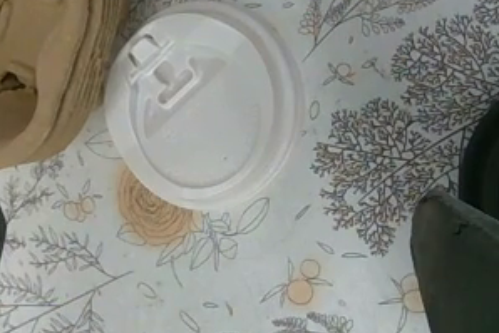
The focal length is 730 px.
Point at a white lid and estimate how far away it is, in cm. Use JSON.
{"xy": [203, 79], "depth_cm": 30.1}
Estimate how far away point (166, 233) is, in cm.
32.8
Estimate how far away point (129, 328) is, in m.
0.339
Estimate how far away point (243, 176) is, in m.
0.293
